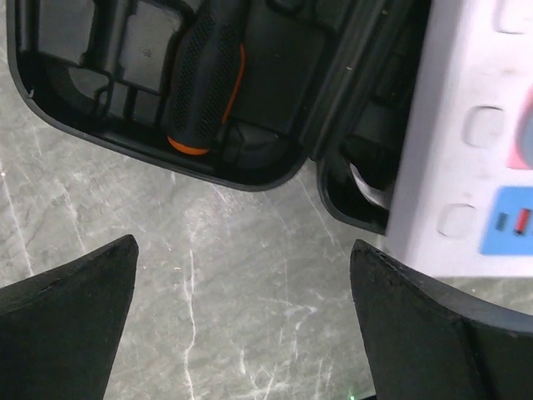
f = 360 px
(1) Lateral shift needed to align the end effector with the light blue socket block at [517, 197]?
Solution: Probably 120 millimeters right.
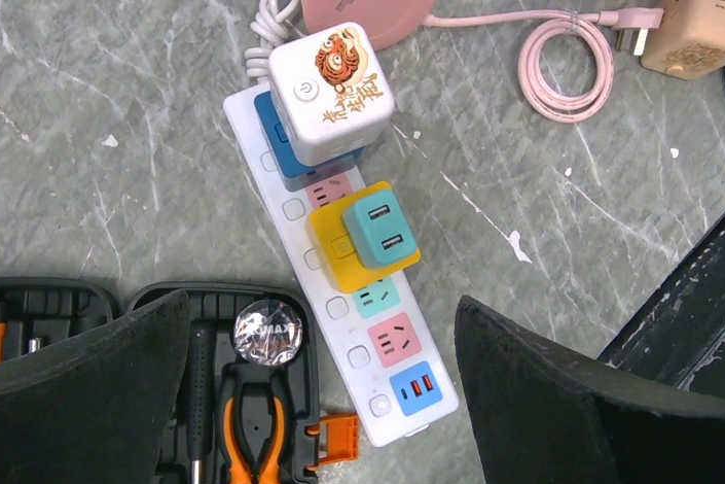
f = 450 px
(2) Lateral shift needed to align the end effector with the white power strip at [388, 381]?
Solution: Probably 43 millimeters right.
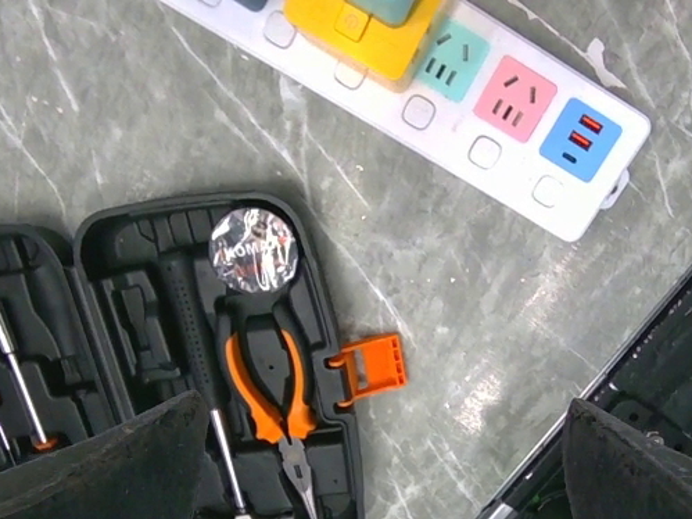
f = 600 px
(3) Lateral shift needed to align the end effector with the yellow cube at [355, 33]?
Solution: Probably 19 millimeters left.
